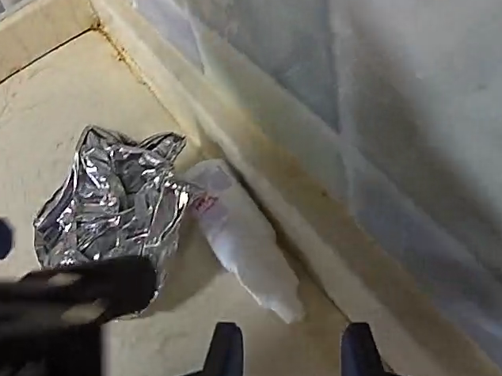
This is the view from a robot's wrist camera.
- If the arms must not cross, with one working from the image's left and the other from its right, which object goes to the left arm, the tube or the foil?
A. the foil
B. the tube
- A
- Between the tube and the foil, which would min() with key set to pixel x return, the tube or the foil?
A. the tube
B. the foil
- B
